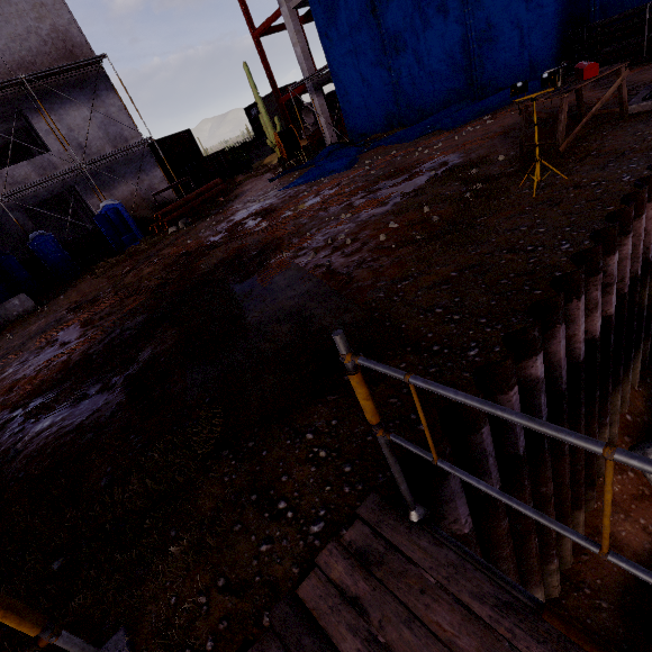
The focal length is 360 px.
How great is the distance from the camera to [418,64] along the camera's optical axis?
53.0ft

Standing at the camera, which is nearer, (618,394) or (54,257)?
(618,394)

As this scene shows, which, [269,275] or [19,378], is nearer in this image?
[269,275]

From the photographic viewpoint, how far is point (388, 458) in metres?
1.94

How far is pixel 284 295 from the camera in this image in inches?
231

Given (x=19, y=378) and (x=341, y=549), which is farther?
(x=19, y=378)

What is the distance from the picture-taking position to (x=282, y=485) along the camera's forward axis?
2796 millimetres

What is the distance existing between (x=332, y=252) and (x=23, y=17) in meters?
22.6

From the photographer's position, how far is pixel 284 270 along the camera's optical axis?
6.92m

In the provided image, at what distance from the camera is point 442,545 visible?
200 centimetres

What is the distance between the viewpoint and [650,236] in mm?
5149

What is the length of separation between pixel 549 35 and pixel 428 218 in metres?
11.7

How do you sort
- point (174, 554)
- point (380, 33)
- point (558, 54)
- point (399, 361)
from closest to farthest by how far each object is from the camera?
point (174, 554), point (399, 361), point (558, 54), point (380, 33)

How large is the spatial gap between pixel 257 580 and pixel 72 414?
446cm

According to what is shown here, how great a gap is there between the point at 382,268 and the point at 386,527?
12.8 ft

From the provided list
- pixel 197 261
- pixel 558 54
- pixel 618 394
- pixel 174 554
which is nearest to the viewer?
pixel 174 554

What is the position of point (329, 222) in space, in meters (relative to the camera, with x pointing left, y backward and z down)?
(-0.09, -8.74, -2.51)

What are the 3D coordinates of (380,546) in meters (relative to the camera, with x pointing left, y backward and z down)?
(-0.32, -2.11, 1.31)

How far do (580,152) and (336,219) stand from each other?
4842 mm

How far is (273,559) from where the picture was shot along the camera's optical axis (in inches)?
92.5

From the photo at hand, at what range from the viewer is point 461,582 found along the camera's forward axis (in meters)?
1.82

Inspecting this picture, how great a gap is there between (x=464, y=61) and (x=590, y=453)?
15.8 meters

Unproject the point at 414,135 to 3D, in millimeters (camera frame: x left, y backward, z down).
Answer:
(-3538, -14632, -7663)
